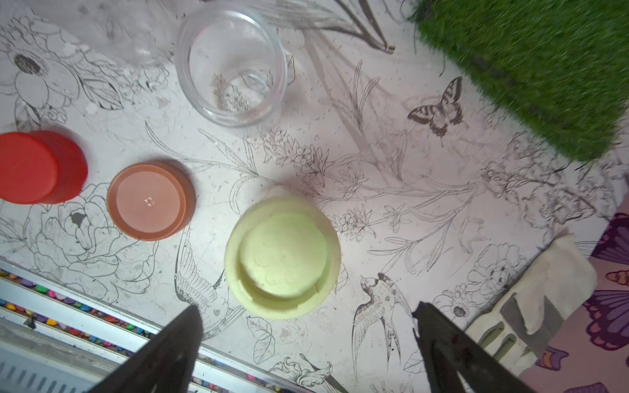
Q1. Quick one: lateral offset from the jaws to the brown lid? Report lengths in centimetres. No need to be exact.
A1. left 17

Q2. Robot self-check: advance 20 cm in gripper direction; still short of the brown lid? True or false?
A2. false

